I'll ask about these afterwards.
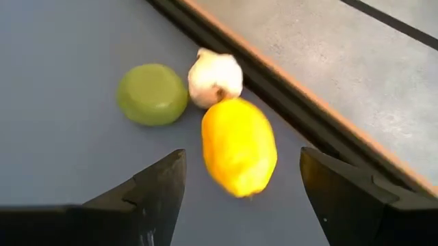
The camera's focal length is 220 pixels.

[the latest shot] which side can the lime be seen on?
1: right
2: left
2

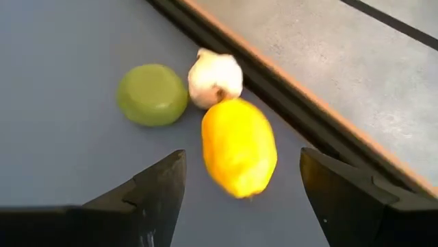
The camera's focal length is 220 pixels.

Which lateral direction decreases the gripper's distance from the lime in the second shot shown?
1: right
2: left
2

